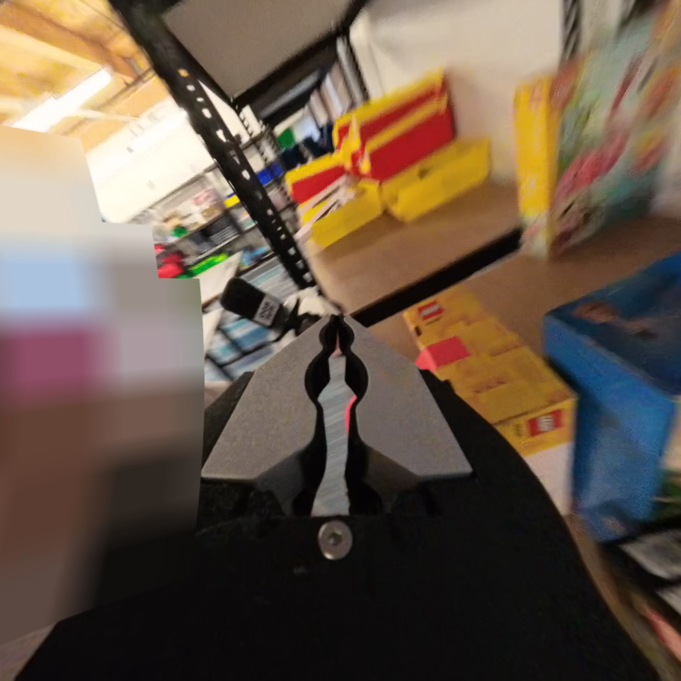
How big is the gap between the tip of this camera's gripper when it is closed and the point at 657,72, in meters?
0.575

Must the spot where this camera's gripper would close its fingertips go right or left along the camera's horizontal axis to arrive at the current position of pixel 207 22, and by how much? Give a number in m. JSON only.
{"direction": "left", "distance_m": 0.274}

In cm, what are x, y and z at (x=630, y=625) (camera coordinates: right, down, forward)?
(17.1, 16.8, 16.9)

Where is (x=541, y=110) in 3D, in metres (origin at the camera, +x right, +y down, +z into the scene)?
(0.268, -0.308, 0.382)

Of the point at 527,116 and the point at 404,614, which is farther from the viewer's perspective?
the point at 527,116

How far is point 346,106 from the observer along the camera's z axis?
2123 millimetres

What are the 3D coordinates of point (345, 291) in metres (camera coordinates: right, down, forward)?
(0.015, -0.135, 0.778)

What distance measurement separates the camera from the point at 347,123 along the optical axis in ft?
4.084

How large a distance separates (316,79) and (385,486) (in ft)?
10.460

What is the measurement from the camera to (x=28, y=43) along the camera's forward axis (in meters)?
2.547

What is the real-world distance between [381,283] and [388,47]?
3.519 feet

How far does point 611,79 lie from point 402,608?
60.0 cm

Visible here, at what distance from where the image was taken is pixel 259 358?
3.135m

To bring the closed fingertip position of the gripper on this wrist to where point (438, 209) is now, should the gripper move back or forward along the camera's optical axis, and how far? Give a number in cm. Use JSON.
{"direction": "forward", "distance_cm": 73.2}

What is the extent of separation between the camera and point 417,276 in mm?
672

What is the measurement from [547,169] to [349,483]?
0.511m

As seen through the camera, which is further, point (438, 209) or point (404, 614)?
point (438, 209)

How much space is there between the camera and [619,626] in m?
0.044

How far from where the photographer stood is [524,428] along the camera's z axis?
6.82 inches

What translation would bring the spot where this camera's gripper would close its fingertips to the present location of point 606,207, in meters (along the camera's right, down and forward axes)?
(0.440, -0.206, 0.318)

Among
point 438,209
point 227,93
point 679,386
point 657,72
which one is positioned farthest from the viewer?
point 227,93

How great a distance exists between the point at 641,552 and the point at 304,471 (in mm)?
214

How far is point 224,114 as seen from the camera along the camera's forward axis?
4920 millimetres

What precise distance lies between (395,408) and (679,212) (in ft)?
2.254

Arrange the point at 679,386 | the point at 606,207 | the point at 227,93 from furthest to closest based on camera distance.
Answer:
1. the point at 227,93
2. the point at 606,207
3. the point at 679,386

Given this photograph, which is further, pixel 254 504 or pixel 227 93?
pixel 227 93

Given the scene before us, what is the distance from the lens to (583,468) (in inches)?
8.30
